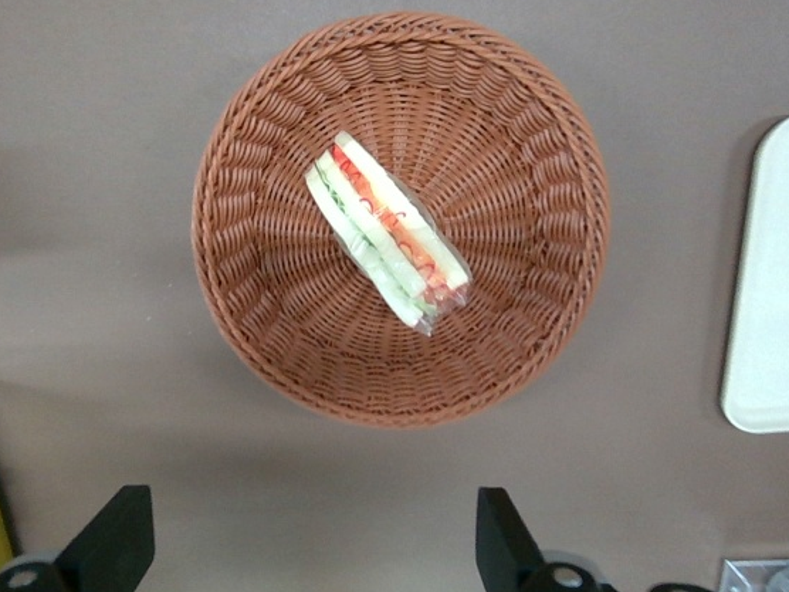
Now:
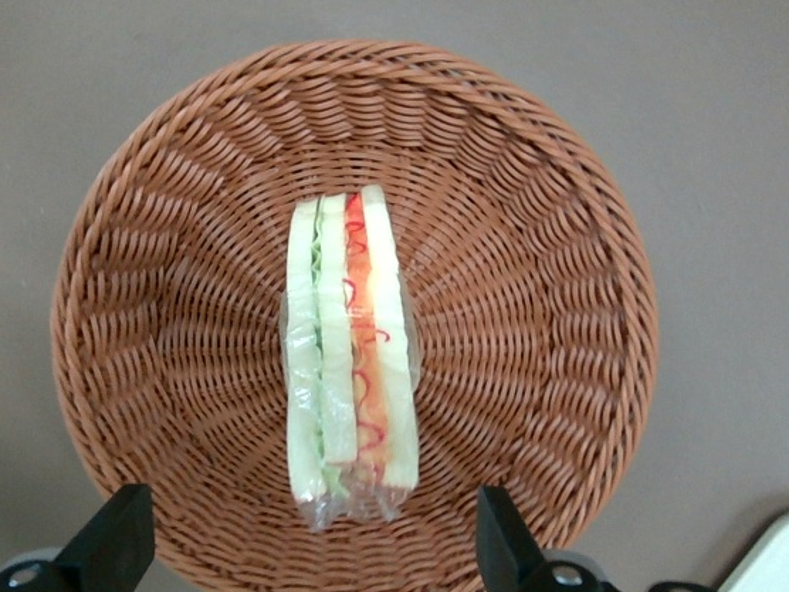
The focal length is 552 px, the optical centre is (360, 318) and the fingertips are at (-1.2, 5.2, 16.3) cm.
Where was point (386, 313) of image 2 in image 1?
[394, 201]
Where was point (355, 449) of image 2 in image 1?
[423, 281]
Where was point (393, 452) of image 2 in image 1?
[444, 270]
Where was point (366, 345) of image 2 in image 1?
[395, 226]
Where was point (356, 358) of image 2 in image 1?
[394, 236]
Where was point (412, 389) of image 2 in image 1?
[434, 232]
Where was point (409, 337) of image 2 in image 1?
[417, 205]
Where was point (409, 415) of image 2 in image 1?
[439, 245]
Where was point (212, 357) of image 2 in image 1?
[306, 274]
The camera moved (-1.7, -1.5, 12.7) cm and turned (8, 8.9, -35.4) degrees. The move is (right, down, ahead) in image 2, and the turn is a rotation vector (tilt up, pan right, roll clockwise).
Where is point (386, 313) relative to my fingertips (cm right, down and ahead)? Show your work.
In image 1: (394, 201)
Lens distortion: small
Corrected for the turn = (394, 201) rotated by (-8, -8.9, 35.4) degrees = (351, 290)
Disparity in x = 351 − 386 = -35 px
Pixels from centre = 351 − 360 = -9 px
Depth = (focal length × move right − pixels from centre × move ahead) / disparity = (552 × (-1.7) − (-9) × 12.7) / (-35) = (-938.4 − (-114.3)) / (-35) = -824.1 / (-35) = 23.5 cm
Right of the camera = (x − centre x) × depth / focal length = (386 − 360) × 23.5 / 552 = 1.1 cm
Down from the camera = (y − centre y) × depth / focal length = (313 − 318) × 23.5 / 552 = -0.2 cm
Offset = (right, down, depth) − fingertips = (1.1, -0.2, 23.5) − (-1.2, 5.2, 16.3) = (2.3, -5.4, 7.2) cm
Would the fingertips close on that exact spot? no
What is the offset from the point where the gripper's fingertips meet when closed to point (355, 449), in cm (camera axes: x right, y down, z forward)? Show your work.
In image 1: (423, 281)
Lens distortion: small
Corrected for the turn = (423, 281) rotated by (-8, -8.9, 35.4) degrees = (329, 371)
Disparity in y = 371 − 449 = -78 px
Pixels from centre = 371 − 318 = 53 px
Depth = (focal length × move down − pixels from centre × move ahead) / disparity = (552 × (-1.5) − 53 × 12.7) / (-78) = (-828 − 673.1) / (-78) = -1501.1 / (-78) = 19.2 cm
Right of the camera = (x − centre x) × depth / focal length = (355 − 360) × 19.2 / 552 = -0.2 cm
Down from the camera = (y − centre y) × depth / focal length = (449 − 318) × 19.2 / 552 = 4.6 cm
Offset = (right, down, depth) − fingertips = (-0.2, 4.6, 19.2) − (-1.2, 5.2, 16.3) = (1.0, -0.6, 2.9) cm
Would the fingertips close on that exact spot? no
